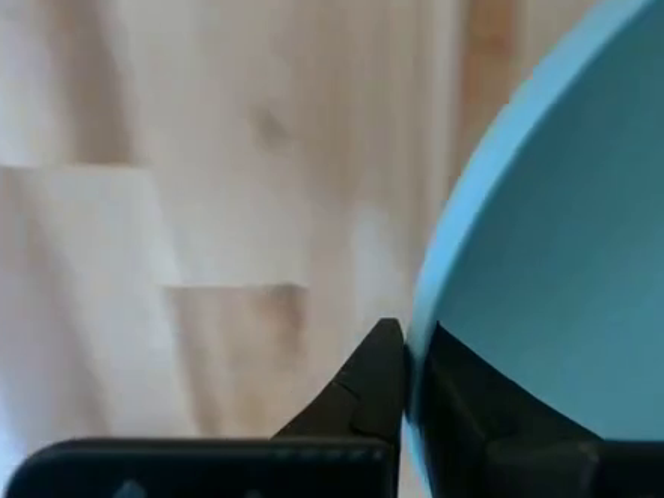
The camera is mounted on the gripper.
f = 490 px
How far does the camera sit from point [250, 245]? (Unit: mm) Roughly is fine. About 154 mm.
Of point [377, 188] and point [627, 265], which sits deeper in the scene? Point [377, 188].
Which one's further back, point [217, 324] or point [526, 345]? Point [217, 324].
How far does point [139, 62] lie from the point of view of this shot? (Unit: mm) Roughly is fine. About 133 mm.
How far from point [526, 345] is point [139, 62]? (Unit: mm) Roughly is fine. About 126 mm.
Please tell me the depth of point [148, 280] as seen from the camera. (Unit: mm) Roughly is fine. About 161 mm.
